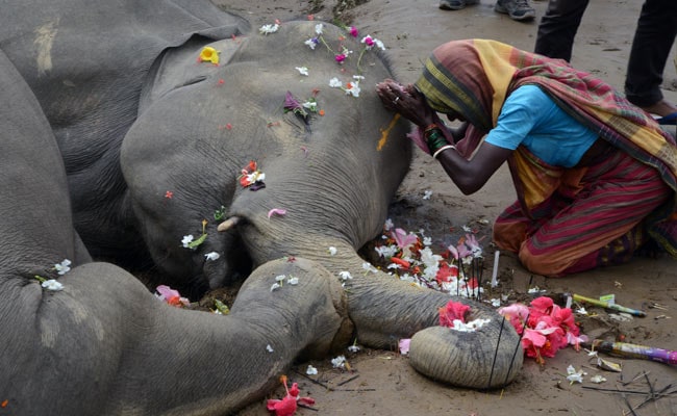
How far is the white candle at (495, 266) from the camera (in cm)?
362.1
